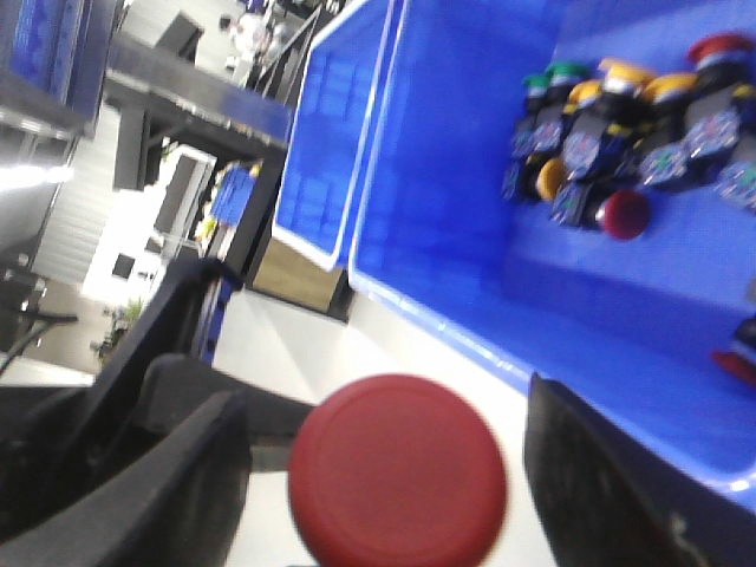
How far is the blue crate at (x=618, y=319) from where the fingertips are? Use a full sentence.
The blue crate at (x=618, y=319) is located 37.3 cm from the end effector's fingertips.
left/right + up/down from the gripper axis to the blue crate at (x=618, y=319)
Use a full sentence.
The sideways and vertical offset from the gripper's axis to the blue crate at (x=618, y=319) is 17.9 cm right and 11.9 cm down.
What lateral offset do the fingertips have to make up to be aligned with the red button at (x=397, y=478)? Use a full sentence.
To be in line with the red button at (x=397, y=478), the fingertips should slide 0.1 cm right.
